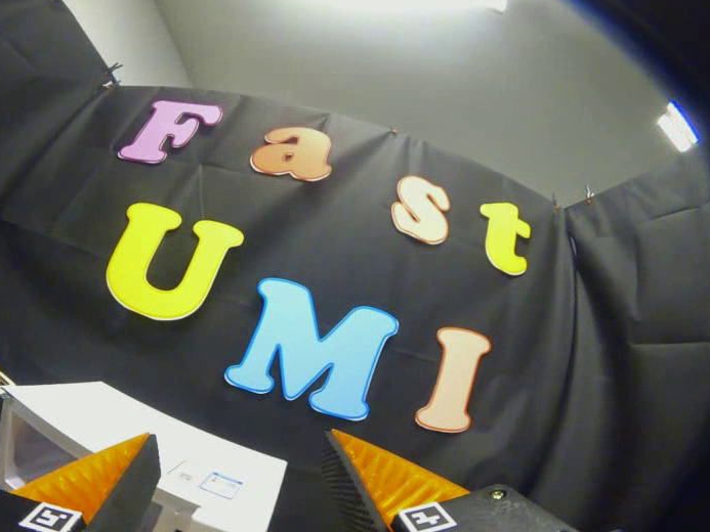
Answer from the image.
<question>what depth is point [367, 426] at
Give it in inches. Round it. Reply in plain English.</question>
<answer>Maybe 26 in.</answer>
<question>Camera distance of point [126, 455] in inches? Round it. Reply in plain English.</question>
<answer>3 in, roughly.</answer>
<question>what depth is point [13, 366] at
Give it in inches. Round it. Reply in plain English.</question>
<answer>I'd say 19 in.</answer>
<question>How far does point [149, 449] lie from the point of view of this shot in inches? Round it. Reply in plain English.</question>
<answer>It's roughly 4 in from the lens.</answer>
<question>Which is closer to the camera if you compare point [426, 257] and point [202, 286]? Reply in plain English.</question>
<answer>Should be point [202, 286].</answer>
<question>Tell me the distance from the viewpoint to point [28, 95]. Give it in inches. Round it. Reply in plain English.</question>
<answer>It's about 24 in away.</answer>
